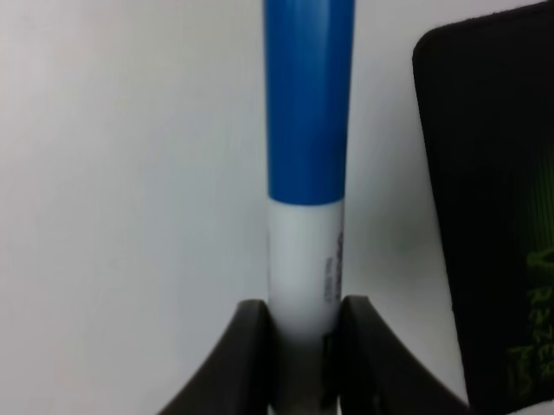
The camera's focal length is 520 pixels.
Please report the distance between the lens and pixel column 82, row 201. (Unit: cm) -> The z-distance from the camera to pixel column 82, row 201 is 28.8 cm.
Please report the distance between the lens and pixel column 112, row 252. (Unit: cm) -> The z-distance from the camera to pixel column 112, row 252 is 29.8 cm.
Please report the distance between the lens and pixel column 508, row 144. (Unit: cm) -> The z-distance from the camera to pixel column 508, row 144 is 31.7 cm.
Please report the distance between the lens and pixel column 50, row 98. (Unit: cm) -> The z-distance from the camera to pixel column 50, row 98 is 27.2 cm.
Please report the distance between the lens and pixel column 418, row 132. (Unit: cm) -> The z-distance from the camera to pixel column 418, row 132 is 31.0 cm.
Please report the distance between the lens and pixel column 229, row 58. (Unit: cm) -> The z-distance from the camera to pixel column 229, row 58 is 28.0 cm.
